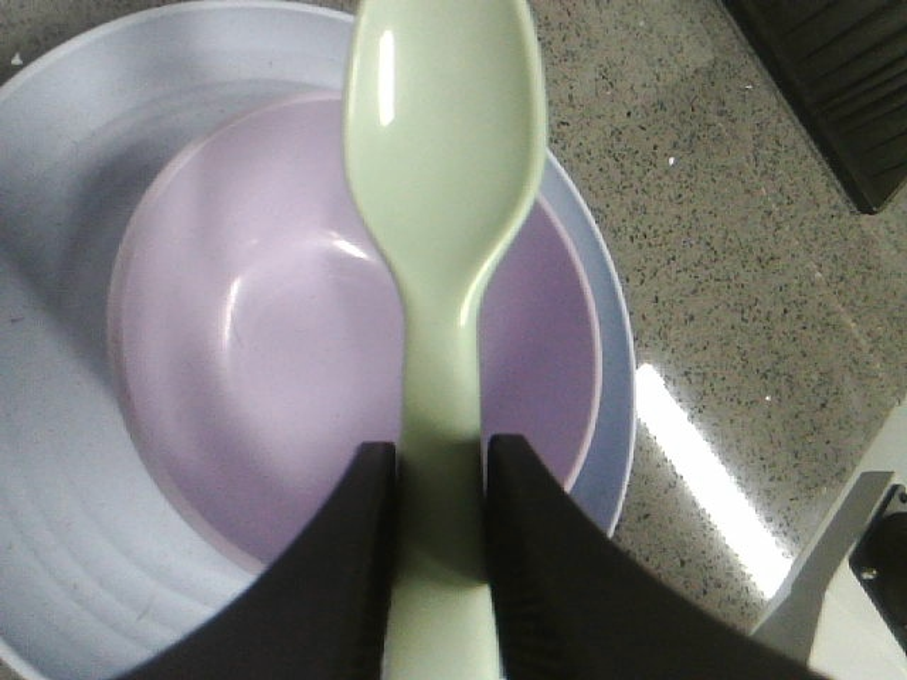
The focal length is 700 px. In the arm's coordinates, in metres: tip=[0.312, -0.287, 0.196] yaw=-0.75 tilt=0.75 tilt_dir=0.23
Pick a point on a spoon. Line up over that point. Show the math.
Spoon: pixel (445, 126)
Spot straight below the gripper: (441, 484)
Gap right in the picture ≈ -0.002 m
Gap up in the picture ≈ 0.064 m
Picture right, in the arm's axes = (cos(yaw), sin(yaw)) = (cos(-0.75), sin(-0.75)) = (0.732, -0.682)
Picture up, in the arm's axes = (-sin(yaw), cos(yaw)) = (0.682, 0.732)
Move = gap right × picture right + gap up × picture up = -0.002 × (0.732, -0.682) + 0.064 × (0.682, 0.732) = (0.042, 0.048) m
Goal = tip + move = (0.312, -0.287) + (0.042, 0.048) = (0.354, -0.239) m
Length of the move = √(0.042² + 0.048²) = 0.064 m
Lined up already (within 0.02 m)? 0.064 ≥ 0.02, so no
